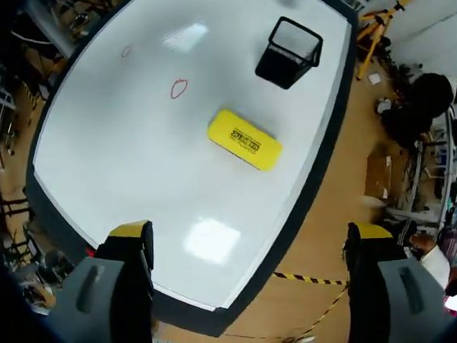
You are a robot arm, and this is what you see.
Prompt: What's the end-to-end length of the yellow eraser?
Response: 10.9 centimeters

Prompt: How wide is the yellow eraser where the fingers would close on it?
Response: 5.0 centimeters

